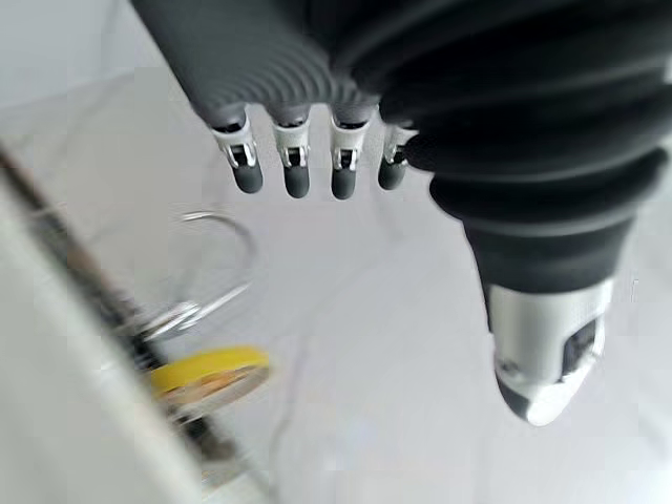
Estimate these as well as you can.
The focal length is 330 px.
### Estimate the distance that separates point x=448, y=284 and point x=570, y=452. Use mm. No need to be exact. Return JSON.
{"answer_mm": 397}

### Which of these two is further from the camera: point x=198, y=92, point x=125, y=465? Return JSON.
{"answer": "point x=125, y=465"}

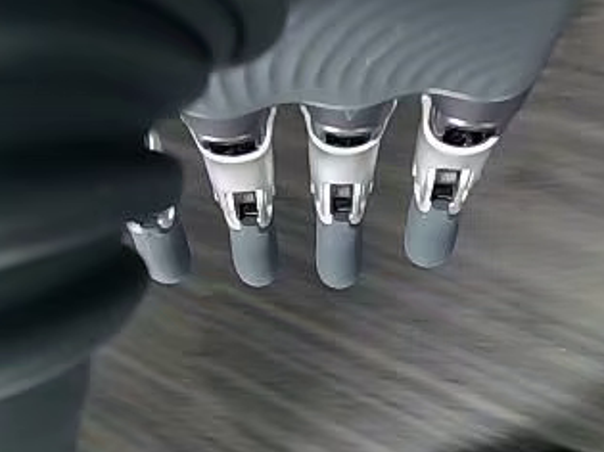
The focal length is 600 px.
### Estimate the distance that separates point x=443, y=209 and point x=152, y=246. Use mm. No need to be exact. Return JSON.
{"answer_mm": 84}

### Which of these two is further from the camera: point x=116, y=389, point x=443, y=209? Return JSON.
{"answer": "point x=116, y=389"}

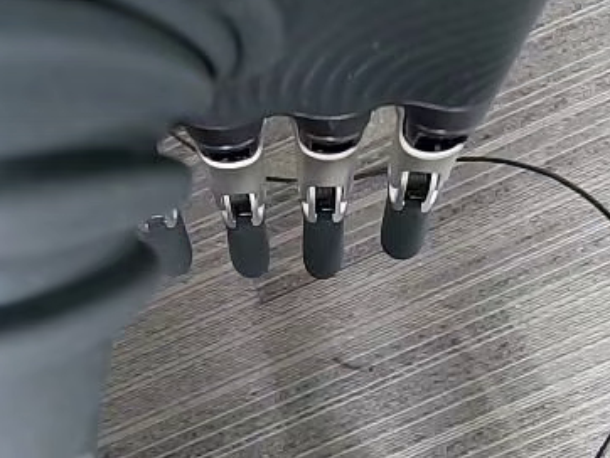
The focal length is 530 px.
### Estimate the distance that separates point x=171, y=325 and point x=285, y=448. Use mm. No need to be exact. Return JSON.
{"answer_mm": 184}

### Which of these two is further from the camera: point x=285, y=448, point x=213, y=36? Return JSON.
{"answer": "point x=285, y=448"}

